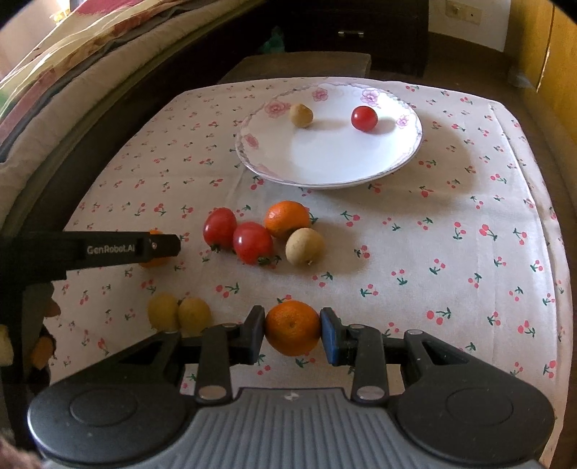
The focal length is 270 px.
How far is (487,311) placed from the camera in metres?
0.158

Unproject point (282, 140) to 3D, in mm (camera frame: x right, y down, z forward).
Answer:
(-9, -120, 278)

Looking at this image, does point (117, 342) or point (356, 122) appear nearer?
point (117, 342)

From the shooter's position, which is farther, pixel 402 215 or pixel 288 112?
pixel 288 112

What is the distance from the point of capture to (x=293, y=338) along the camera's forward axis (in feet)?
0.398

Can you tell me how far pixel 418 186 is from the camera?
224mm

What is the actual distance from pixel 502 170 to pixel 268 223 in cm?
25.5

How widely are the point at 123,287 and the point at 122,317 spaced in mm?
32

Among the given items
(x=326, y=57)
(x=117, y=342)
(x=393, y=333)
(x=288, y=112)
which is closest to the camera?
(x=393, y=333)

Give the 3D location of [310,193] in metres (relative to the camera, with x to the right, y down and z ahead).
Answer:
(0.018, -0.052, 0.242)

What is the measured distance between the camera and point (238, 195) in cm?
25.6

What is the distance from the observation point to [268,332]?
0.416 feet

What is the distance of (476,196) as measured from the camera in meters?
0.206

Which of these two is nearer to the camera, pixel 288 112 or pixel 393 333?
pixel 393 333

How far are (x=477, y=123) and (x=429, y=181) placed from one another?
0.490ft

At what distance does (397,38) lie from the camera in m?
0.680

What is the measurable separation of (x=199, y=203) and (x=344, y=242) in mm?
150

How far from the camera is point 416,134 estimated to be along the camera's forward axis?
21.6 cm

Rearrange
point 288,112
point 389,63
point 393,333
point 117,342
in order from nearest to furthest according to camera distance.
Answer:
point 393,333
point 117,342
point 288,112
point 389,63

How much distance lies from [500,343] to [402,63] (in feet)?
3.366

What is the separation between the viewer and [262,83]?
1.246 feet

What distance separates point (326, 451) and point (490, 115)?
16.21 inches

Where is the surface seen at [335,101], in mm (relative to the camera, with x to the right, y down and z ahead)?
(55, -182, 290)
